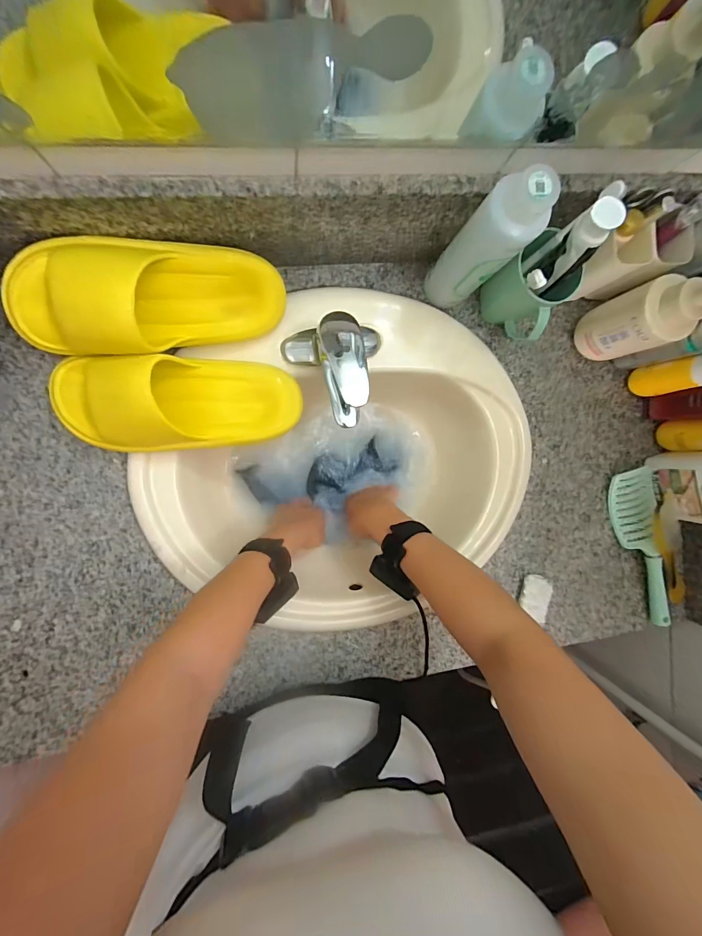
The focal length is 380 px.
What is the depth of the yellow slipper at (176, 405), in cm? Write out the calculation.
Opposite edges: (50, 403), (303, 403)
True size parallel to the image plane ≈ 28.4 cm
Size in pixels = 303 - 50 = 253 px
Distance from the camera = focal length × true size / size in pixels = 380 × 28.4 / 253 = 42.7 cm
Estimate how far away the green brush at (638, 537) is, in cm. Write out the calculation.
Opposite edges: (636, 468), (653, 625)
True size parallel to the image plane ≈ 24.3 cm
Size in pixels = √((653 - 636)² + (625 - 468)²) = 158 px
Distance from the camera = focal length × true size / size in pixels = 380 × 24.3 / 158 = 58.4 cm
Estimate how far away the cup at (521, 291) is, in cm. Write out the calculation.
Opposite edges: (566, 234), (499, 326)
True size parallel to the image plane ≈ 14.7 cm
Size in pixels = √((566 - 499)² + (326 - 234)²) = 114 px
Distance from the camera = focal length × true size / size in pixels = 380 × 14.7 / 114 = 49.0 cm
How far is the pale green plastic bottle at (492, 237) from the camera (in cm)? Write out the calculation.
Opposite edges: (550, 167), (439, 308)
True size parallel to the image plane ≈ 20.4 cm
Size in pixels = √((550 - 439)² + (308 - 167)²) = 179 px
Distance from the camera = focal length × true size / size in pixels = 380 × 20.4 / 179 = 43.3 cm
